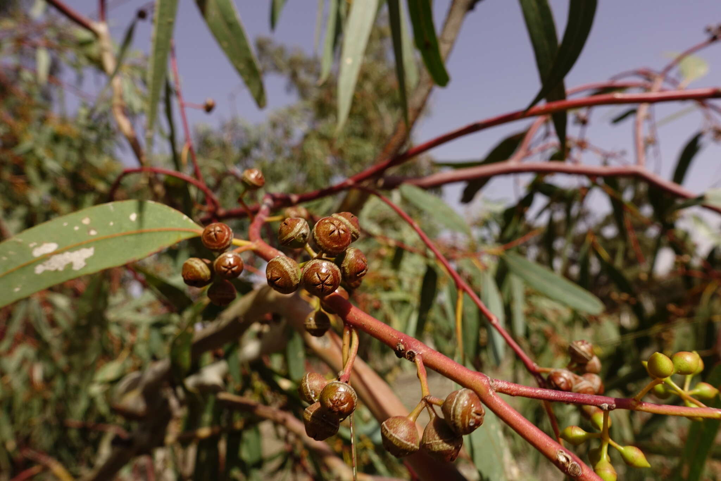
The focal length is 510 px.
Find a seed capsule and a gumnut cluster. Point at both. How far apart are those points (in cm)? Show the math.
Seed capsule: pixel (463, 411), depth ~ 7.5 cm
Gumnut cluster: pixel (436, 427), depth ~ 7.9 cm
Difference across the image ~ 0.5 cm
Depth difference = 7.9 - 7.5 = 0.4 cm
Total distance = sqrt(difference across the image**2 + depth difference**2) = sqrt(0.5**2 + 0.4**2) = 0.6 cm
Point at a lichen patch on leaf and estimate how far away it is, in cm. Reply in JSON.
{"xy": [66, 260], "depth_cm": 11.8}
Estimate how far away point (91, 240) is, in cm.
12.1
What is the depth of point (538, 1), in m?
0.159
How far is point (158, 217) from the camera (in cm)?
12.8
